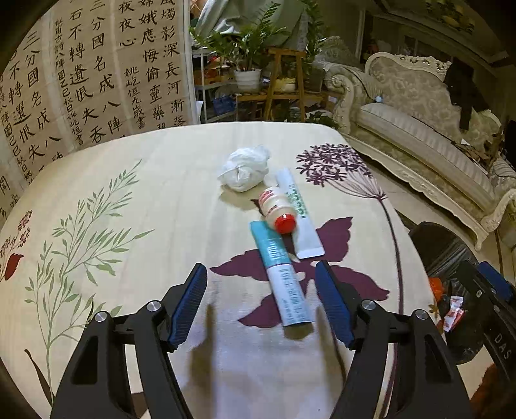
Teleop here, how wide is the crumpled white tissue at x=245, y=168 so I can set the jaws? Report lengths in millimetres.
41 mm

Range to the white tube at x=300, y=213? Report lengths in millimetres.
172 mm

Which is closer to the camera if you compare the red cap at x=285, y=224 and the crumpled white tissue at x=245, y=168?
the red cap

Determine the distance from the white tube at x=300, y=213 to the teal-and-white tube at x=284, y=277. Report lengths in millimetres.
63 mm

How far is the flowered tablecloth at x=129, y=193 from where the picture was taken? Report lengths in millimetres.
203 mm

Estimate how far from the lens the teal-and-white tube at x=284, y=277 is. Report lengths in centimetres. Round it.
13 cm

